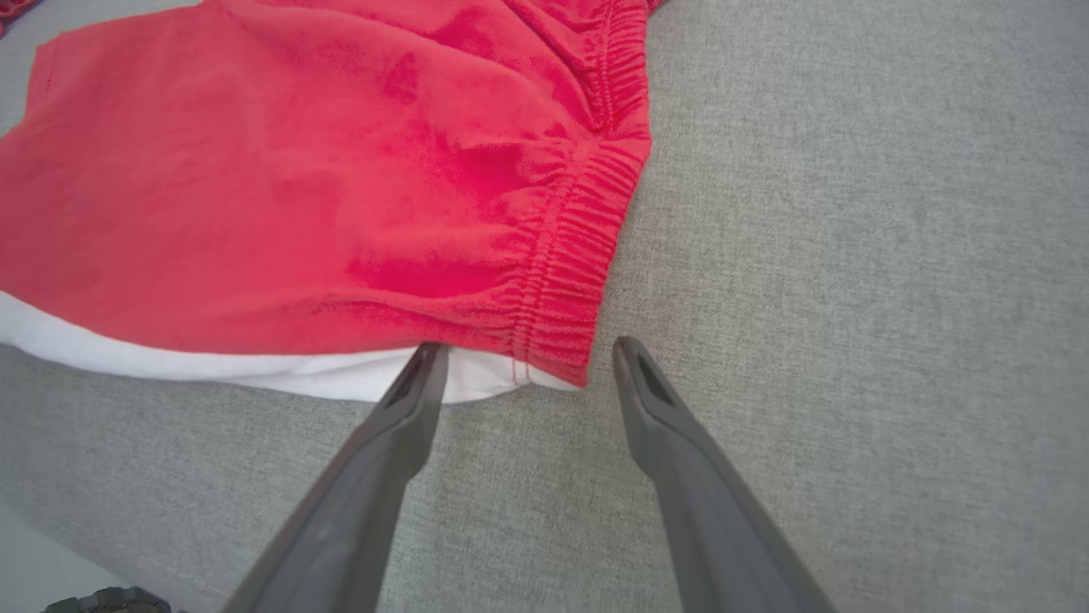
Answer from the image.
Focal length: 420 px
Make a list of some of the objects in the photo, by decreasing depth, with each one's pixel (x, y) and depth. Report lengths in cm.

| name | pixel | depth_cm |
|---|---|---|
| dark red fabric | [218, 176] | 15.6 |
| black plastic part | [727, 553] | 5.8 |
| black plastic part | [331, 555] | 5.7 |

